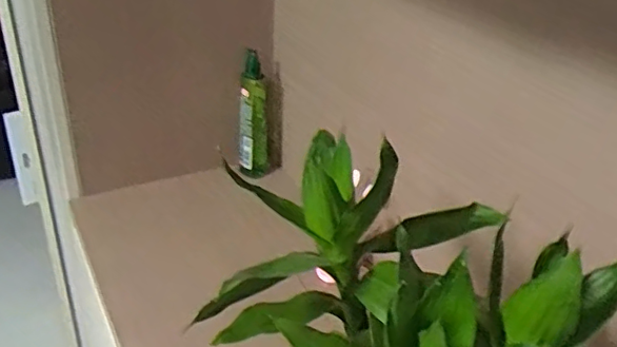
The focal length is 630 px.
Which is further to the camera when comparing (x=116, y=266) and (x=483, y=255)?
(x=116, y=266)

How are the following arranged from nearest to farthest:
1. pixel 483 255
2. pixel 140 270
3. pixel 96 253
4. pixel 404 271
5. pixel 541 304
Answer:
1. pixel 541 304
2. pixel 404 271
3. pixel 483 255
4. pixel 96 253
5. pixel 140 270

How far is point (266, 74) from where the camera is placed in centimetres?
87.3

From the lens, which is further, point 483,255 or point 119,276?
point 119,276

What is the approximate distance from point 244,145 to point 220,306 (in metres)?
0.489

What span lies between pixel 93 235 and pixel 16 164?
0.713 meters

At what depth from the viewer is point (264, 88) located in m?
0.879

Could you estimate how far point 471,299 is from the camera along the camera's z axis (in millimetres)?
351

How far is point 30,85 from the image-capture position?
889 mm

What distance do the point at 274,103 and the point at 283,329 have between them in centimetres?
57.5

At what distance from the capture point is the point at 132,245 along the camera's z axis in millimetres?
948

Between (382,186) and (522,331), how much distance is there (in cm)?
11.4

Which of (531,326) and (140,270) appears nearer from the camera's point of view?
(531,326)

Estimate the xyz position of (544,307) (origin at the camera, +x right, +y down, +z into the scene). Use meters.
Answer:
(0.127, 0.072, 0.334)

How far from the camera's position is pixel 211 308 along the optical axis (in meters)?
0.441

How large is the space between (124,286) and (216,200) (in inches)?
7.45

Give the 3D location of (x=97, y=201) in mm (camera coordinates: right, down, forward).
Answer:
(-300, 40, 893)

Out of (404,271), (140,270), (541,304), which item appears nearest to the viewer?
(541,304)

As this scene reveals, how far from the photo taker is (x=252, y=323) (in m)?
0.389

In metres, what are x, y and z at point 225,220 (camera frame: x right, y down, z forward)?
(-0.136, 0.078, 1.029)

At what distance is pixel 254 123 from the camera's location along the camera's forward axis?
903 mm

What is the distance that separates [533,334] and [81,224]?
683 millimetres

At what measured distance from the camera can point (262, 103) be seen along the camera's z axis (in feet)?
2.938
